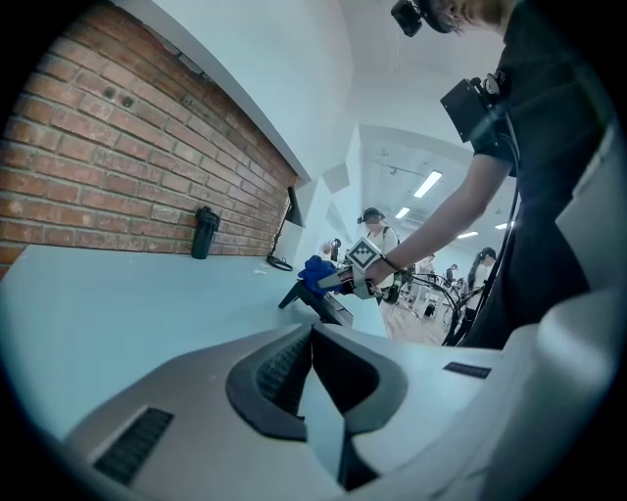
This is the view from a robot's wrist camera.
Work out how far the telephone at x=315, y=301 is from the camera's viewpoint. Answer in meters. 0.386 m
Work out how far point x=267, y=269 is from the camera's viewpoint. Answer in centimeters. 75.7 cm
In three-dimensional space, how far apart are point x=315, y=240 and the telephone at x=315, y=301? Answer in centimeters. 100.0 cm
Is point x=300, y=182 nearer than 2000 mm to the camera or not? yes
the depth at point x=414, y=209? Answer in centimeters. 421.2 cm
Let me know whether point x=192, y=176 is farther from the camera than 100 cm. no
